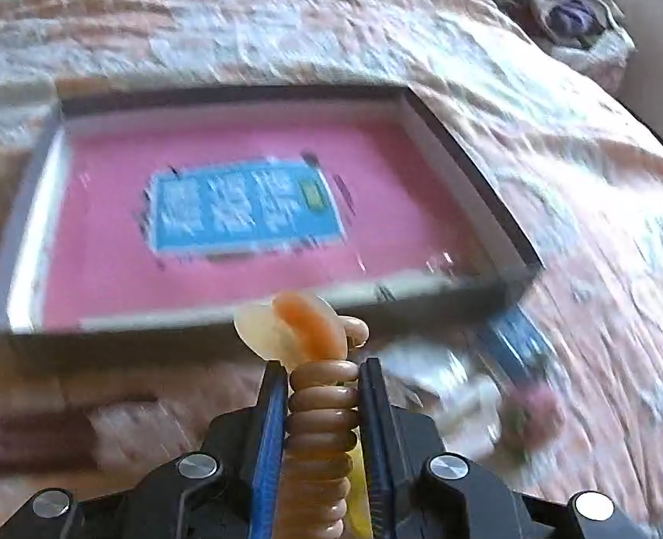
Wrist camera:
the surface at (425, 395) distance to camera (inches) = 8.3
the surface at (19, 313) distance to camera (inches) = 8.5
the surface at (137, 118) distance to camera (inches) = 13.8
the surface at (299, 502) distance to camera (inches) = 3.9
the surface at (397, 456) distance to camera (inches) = 3.2
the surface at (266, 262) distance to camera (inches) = 11.1
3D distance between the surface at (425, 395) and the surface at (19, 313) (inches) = 8.4
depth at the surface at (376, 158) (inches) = 14.7
